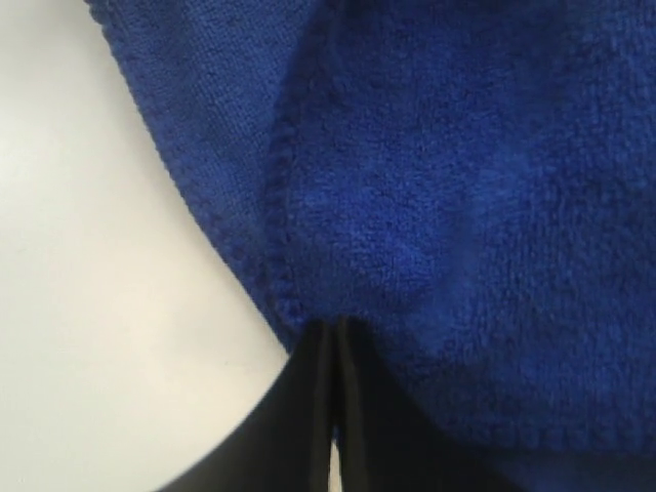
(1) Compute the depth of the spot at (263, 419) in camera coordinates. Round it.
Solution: It's about 8 centimeters away.
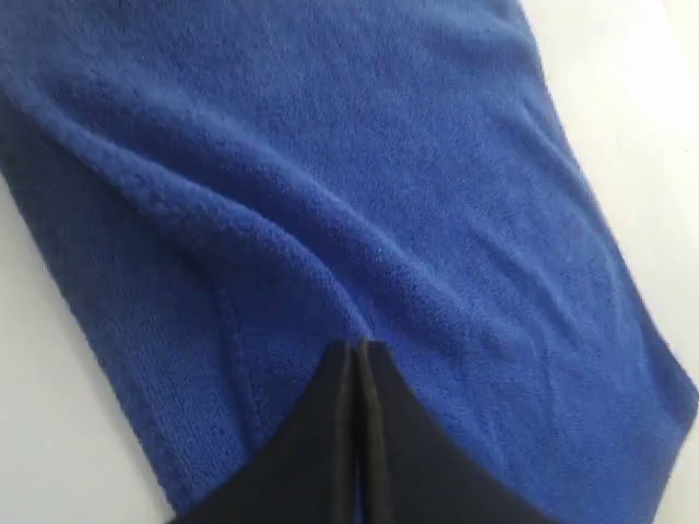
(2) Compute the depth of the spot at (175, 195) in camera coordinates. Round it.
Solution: It's about 14 centimeters away.
